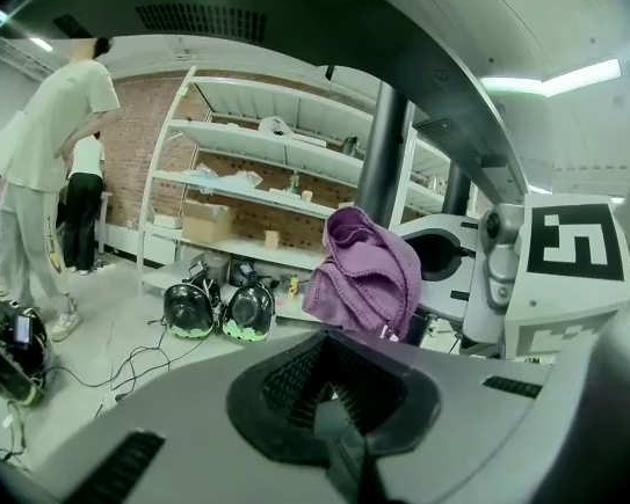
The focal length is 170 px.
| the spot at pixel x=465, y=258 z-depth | 10.7 centimetres. |
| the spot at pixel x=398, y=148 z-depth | 17.9 centimetres. |
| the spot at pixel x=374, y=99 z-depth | 161.7 centimetres. |
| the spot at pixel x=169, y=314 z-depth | 82.4 centimetres. |
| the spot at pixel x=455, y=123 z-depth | 11.3 centimetres. |
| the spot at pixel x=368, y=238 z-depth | 13.8 centimetres. |
